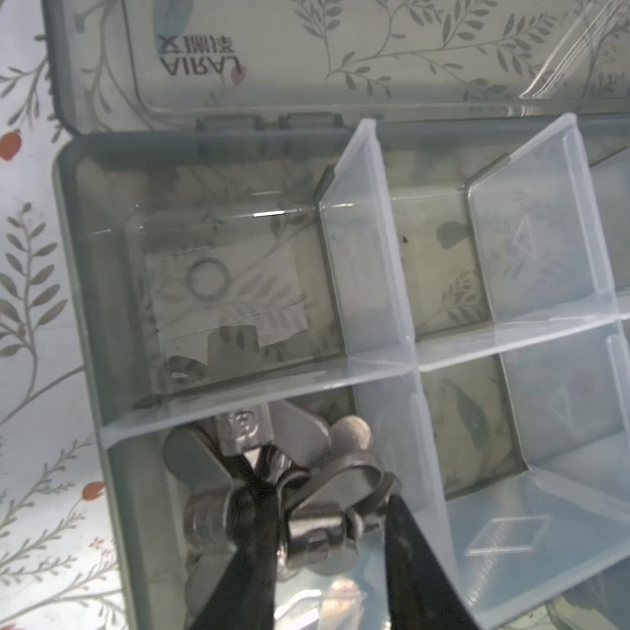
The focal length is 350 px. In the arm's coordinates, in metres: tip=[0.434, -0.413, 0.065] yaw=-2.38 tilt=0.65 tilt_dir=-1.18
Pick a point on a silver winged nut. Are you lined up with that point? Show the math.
Silver winged nut: pixel (318, 526)
Spot straight below the gripper: (328, 519)
Gap right in the image ≈ -0.003 m
Gap up in the image ≈ -0.001 m
Image right, in the arm's axes = (cos(yaw), sin(yaw)) = (cos(-2.38), sin(-2.38)) = (-0.724, -0.690)
Image up, in the arm's axes = (-sin(yaw), cos(yaw)) = (0.690, -0.724)
Move = gap right * image right + gap up * image up = -0.003 * (-0.724, -0.690) + (-0.001) * (0.690, -0.724) = (0.001, 0.003) m
Target = tip + move = (0.434, -0.413) + (0.001, 0.003) = (0.435, -0.410) m
Distance to move = sqrt(0.001^2 + 0.003^2) = 0.003 m
Lined up (within 0.02 m)? 0.003 < 0.02, so yes
